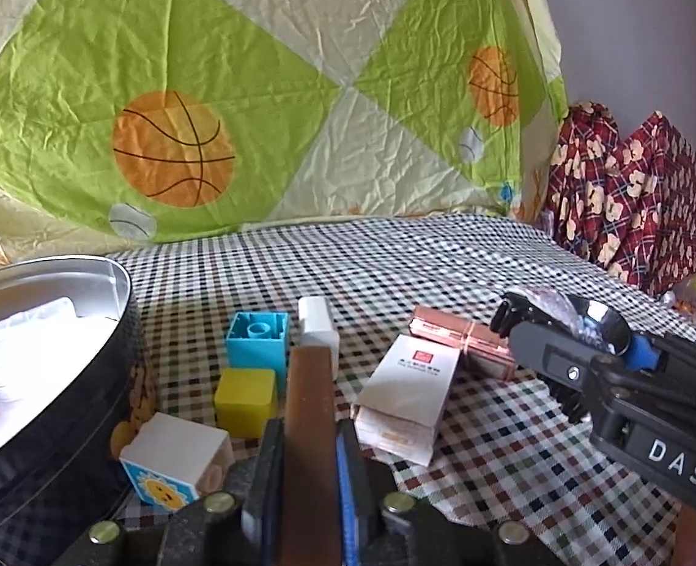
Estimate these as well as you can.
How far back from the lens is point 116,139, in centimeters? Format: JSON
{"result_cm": 37}
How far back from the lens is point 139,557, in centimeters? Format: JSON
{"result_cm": 5}
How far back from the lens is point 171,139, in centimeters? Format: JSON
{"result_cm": 41}
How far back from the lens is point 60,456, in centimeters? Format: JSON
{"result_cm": 9}
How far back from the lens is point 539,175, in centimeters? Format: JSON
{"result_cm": 76}
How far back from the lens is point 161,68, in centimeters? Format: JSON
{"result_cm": 36}
